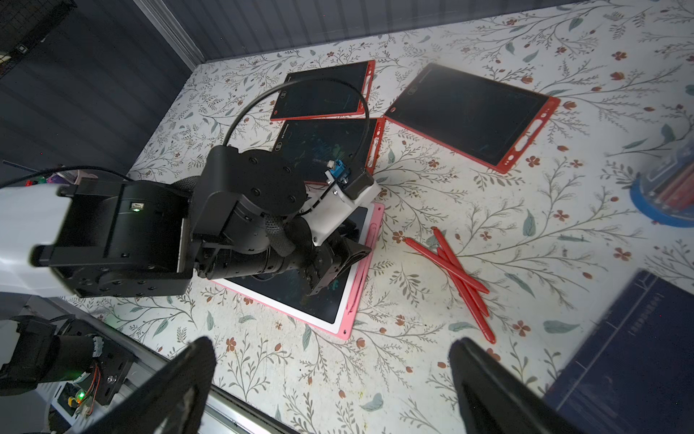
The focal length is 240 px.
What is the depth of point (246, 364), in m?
0.340
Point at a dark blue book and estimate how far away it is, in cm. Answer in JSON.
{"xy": [622, 387], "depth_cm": 21.7}
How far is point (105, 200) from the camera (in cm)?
17.7
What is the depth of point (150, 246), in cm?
17.5
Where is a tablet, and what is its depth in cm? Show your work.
Pixel: (480, 116)
Endpoints: (412, 81), (534, 138)
Size in the image = sqrt((534 - 412)^2 + (138 - 81)^2) = 135 px
Real size ≈ 22.1 cm
Depth = focal length * real size / size in the image = 240 * 22.1 / 135 = 39.3 cm
